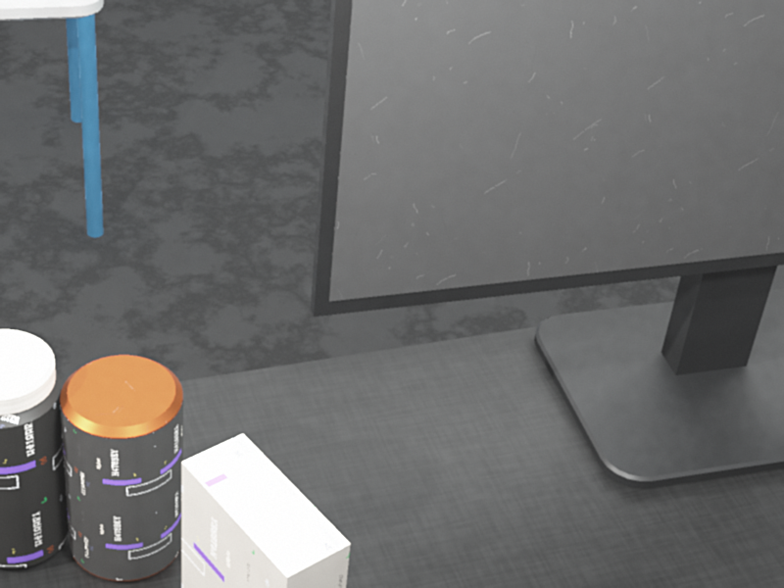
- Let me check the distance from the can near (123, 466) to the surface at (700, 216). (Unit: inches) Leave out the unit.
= 15.3
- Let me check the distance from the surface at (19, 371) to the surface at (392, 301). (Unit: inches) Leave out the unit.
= 9.1
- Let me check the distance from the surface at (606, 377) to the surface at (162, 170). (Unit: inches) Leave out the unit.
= 74.4
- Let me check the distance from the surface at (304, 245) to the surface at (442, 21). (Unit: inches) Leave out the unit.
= 73.7
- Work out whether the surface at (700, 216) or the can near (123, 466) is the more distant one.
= surface at (700, 216)
